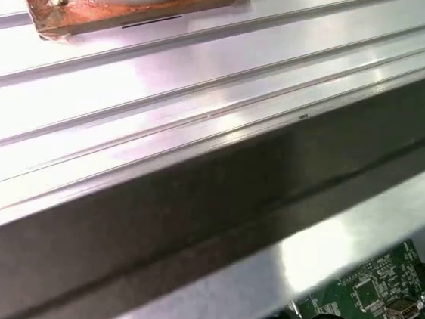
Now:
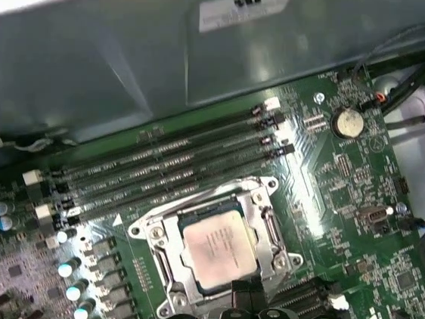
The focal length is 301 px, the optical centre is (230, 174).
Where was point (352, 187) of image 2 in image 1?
[376, 281]
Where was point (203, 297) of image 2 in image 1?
out of view
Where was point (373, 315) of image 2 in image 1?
out of view
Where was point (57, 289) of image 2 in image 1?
out of view
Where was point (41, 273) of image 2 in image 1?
out of view
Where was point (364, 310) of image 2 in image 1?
out of view
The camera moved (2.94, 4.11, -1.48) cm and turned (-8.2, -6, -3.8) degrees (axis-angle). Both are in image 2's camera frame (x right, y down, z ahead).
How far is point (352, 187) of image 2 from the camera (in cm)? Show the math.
Same point in image 1: (376, 281)
Lens distortion: small
With the camera's turn undone = (376, 281) rotated by (8.2, 6, 3.8) degrees = (403, 250)
Disparity in y = 250 - 187 = 63 px
Pixels from centre = 250 - 174 = 76 px
Depth = (focal length * move down - pixels from centre * move ahead) / disparity = (301 * 4.11 - 76 * (-1.48)) / 63 = (1237.11 - (-112.48)) / 63 = 1349.59 / 63 = 21.4 cm
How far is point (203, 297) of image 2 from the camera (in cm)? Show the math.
Same point in image 1: out of view, so can't triangulate
Depth by eye ≈ 19.2 cm
